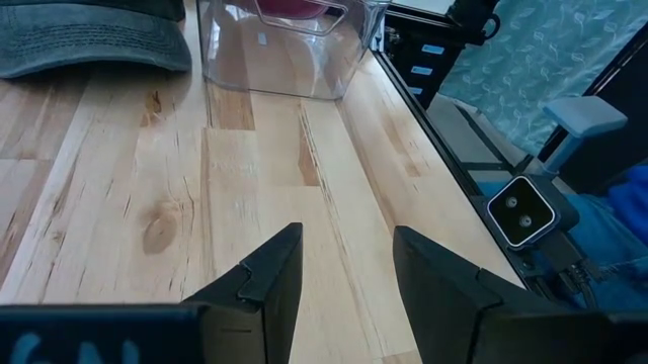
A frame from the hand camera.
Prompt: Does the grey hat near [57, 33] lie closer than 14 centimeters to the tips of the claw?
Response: no

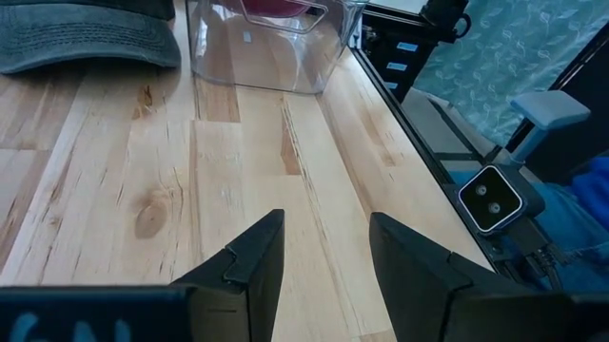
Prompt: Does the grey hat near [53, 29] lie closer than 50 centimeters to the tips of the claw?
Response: yes

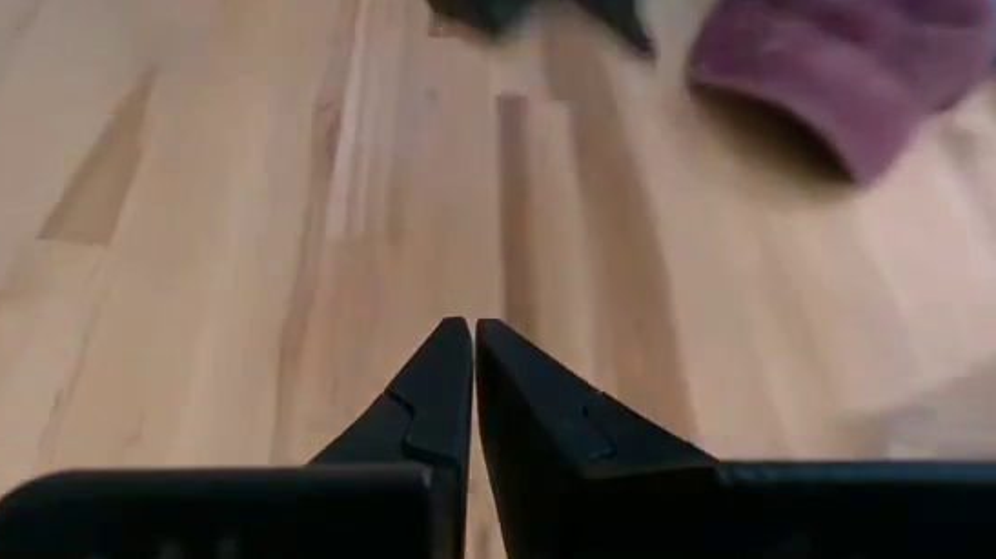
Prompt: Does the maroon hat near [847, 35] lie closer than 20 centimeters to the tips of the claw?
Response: no

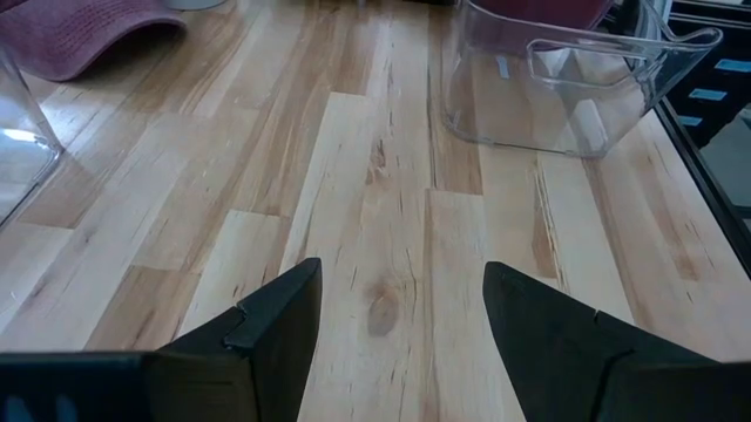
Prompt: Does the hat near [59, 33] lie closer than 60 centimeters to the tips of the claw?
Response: yes

